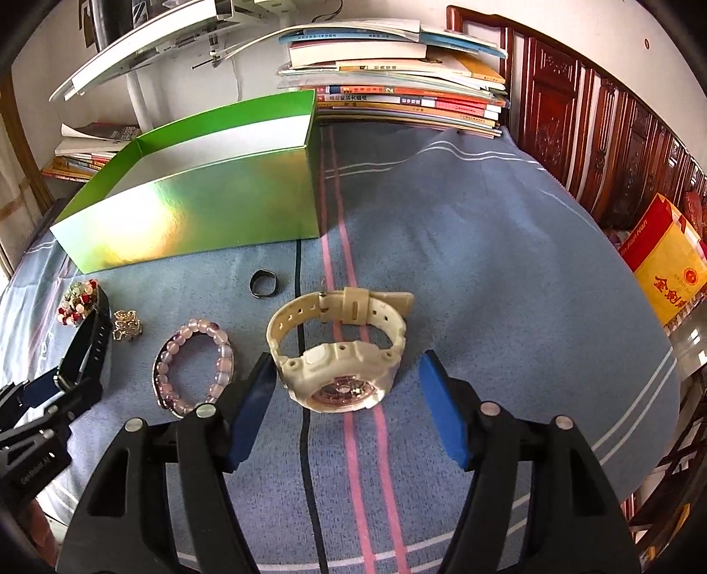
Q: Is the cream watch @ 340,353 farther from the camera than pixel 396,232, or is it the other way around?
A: pixel 396,232
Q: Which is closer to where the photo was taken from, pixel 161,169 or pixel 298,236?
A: pixel 298,236
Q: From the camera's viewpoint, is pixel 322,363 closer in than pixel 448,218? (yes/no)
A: yes
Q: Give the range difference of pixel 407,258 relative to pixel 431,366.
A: 7.7 cm
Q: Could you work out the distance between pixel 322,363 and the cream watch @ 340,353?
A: 0.8 cm
